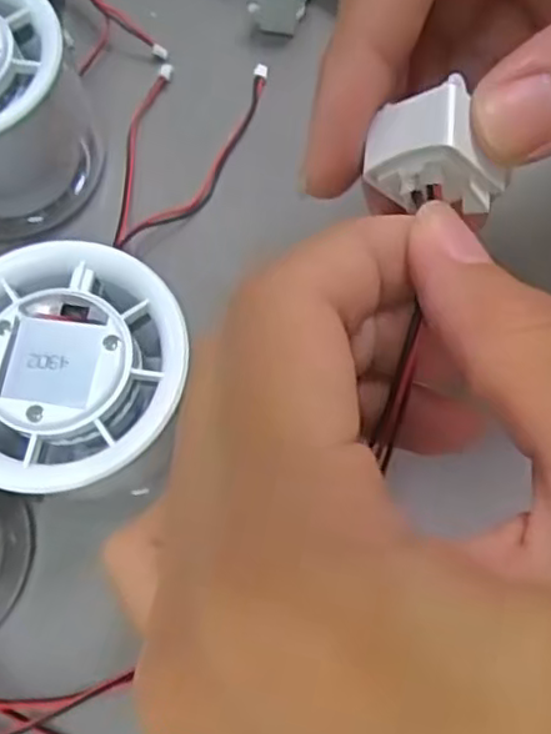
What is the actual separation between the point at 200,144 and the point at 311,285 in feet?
0.515

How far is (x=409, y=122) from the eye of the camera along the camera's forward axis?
0.128m

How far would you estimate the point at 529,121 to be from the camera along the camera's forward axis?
12.5cm

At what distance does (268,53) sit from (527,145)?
15.6cm

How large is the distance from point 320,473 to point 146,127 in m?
0.195

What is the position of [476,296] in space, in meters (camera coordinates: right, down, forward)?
(0.031, -0.011, 0.113)

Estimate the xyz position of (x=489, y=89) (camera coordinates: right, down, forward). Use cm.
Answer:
(3.6, -4.7, 12.5)

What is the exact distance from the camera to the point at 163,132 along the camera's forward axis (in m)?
0.250

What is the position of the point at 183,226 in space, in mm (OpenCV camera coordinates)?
(-28, -44, 236)

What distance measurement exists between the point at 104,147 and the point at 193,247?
0.047 metres

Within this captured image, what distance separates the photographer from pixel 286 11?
0.253 m

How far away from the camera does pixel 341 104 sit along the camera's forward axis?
0.428 feet

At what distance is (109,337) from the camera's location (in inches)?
6.70

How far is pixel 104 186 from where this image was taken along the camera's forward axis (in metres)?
0.247

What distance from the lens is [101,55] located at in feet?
0.855

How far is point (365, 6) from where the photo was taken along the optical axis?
124 mm

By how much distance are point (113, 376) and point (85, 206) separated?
0.320ft
